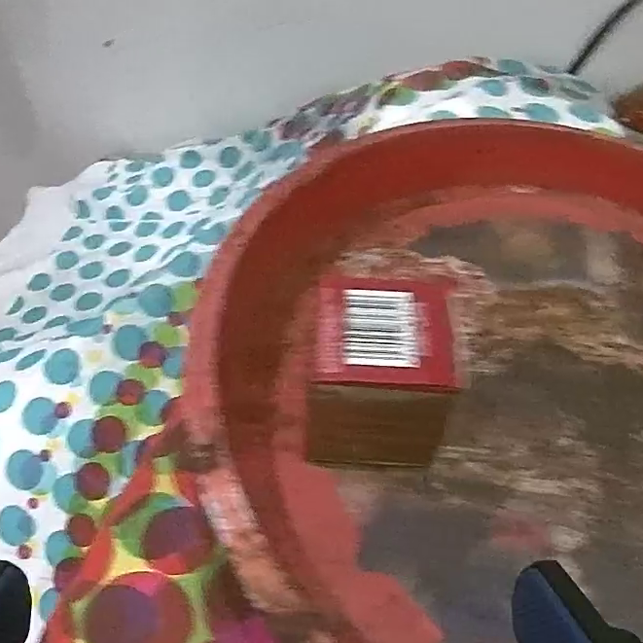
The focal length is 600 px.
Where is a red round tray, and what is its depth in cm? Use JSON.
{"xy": [611, 272], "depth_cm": 25.7}
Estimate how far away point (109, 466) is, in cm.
34.8
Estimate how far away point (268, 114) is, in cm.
52.8
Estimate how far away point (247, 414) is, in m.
0.20
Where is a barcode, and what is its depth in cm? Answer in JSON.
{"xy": [378, 317], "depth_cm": 18.0}
